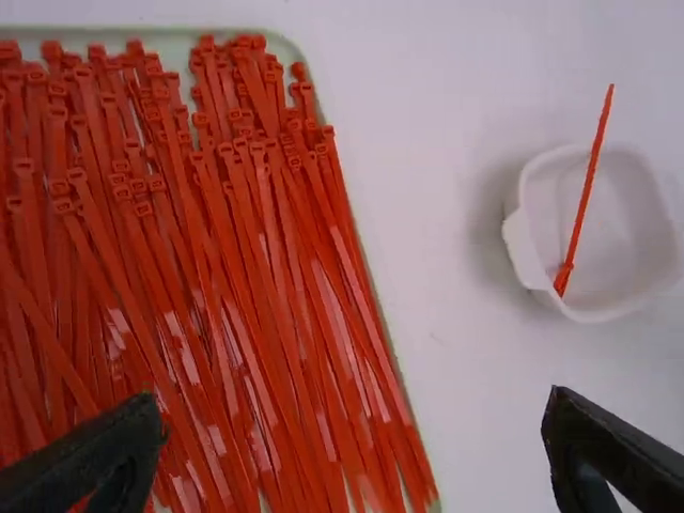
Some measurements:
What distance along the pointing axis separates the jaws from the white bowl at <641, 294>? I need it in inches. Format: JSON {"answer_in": 9.5}
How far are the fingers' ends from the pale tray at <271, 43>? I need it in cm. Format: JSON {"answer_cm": 28.7}
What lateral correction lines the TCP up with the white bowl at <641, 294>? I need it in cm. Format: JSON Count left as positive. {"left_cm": -25.3}
